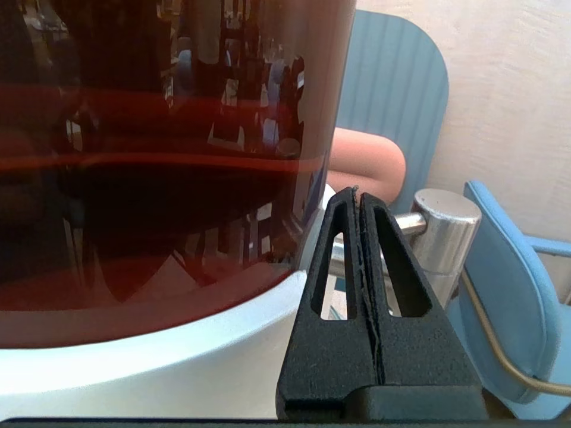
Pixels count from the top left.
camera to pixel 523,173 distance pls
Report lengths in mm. Its depth is about 1027 mm.
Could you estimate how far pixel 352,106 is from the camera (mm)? Close to 1023 mm.
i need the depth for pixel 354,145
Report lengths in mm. Somewhere near 1038 mm.
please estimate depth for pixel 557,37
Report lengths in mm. The camera is 881 mm from pixel 557,37.
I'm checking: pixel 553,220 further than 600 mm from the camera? Yes
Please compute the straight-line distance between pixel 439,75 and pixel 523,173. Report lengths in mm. About 367 mm.
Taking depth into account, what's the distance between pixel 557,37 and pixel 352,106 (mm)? About 518 mm.
